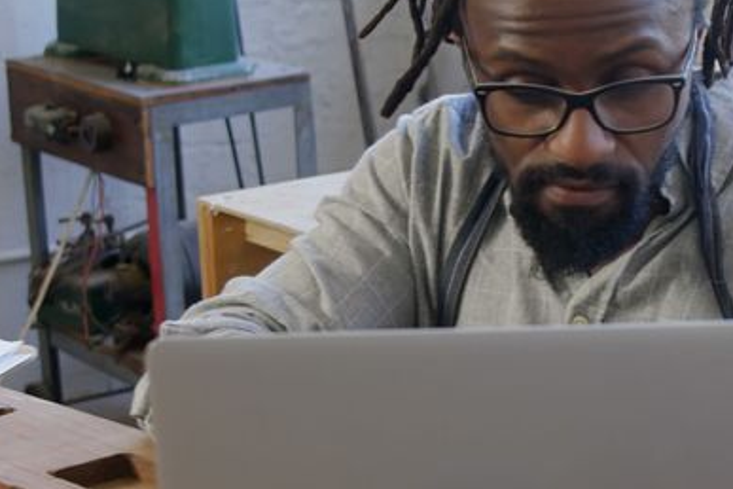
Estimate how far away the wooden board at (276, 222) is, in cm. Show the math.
Opposite edges: (196, 204), (347, 176)
Actual size ≈ 20.2 cm
Apparent size = √((347 - 196)² + (204 - 176)²) = 154 px
Focal length ≈ 2070 px
Distance from the camera = focal length × actual size / apparent size = 2070 × 20.2 / 154 = 271.5 cm
